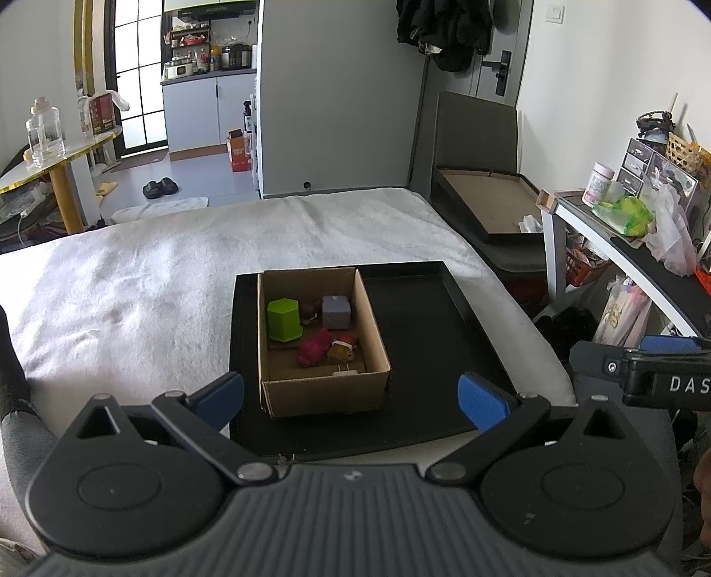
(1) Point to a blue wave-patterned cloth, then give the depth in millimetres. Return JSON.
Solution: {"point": null, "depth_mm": null}
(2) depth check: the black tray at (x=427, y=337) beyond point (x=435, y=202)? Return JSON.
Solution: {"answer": false}
